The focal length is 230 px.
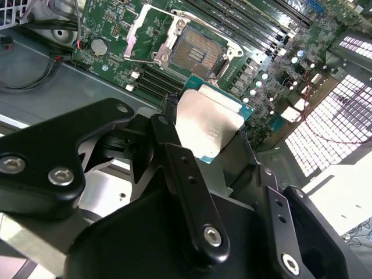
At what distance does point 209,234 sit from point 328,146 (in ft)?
0.807

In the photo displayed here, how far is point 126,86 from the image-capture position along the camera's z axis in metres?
0.305

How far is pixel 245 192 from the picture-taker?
11.7cm

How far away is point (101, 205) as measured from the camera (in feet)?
1.271

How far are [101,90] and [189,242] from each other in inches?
11.01

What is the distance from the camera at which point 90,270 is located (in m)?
0.052

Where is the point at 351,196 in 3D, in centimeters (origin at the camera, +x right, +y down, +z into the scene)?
(35.4, 12.4, 48.3)

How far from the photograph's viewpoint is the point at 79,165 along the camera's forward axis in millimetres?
70

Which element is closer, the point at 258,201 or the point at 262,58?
the point at 258,201

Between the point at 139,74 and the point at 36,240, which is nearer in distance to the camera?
the point at 36,240

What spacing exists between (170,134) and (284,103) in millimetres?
262

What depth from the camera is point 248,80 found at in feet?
1.035

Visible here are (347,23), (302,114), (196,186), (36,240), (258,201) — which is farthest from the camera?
(302,114)

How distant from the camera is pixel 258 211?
9.4 cm

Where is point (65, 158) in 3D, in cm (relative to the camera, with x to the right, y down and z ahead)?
(-3.7, 0.7, 7.0)

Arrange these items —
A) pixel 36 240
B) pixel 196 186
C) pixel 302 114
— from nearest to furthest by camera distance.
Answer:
1. pixel 36 240
2. pixel 196 186
3. pixel 302 114

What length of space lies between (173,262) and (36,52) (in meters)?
0.328

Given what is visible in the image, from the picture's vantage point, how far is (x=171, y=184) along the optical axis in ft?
0.258

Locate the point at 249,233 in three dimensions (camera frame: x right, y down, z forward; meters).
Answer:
(0.023, 0.034, 0.082)

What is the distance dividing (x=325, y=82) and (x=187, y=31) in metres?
0.191

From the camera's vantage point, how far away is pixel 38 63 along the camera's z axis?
0.274 meters

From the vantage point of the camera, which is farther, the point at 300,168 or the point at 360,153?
the point at 300,168

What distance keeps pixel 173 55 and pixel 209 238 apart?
0.268 meters
